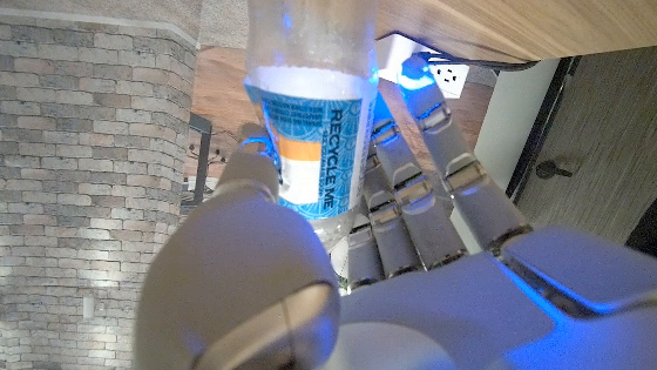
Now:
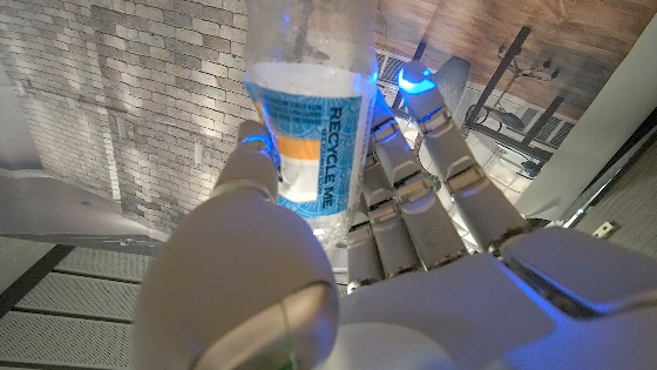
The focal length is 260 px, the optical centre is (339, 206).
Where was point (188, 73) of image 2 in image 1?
[73, 232]
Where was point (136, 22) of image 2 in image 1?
[6, 195]
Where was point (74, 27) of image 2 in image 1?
out of view
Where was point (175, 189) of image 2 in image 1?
[56, 353]
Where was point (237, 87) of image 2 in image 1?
[135, 236]
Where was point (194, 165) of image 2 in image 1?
[82, 320]
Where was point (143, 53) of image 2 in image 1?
[15, 222]
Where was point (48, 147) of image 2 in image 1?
out of view
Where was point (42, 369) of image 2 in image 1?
out of view
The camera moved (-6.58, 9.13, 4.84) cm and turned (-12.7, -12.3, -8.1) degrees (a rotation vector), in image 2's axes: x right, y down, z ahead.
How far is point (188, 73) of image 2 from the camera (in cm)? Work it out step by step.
Match in image 1: (73, 232)
Lens distortion: small, but non-square pixels can throw off triangulation
Depth ~ 44.6 cm
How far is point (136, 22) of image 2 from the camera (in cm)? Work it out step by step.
Match in image 1: (6, 195)
Lens distortion: small, but non-square pixels can throw off triangulation
Depth ~ 40.1 cm
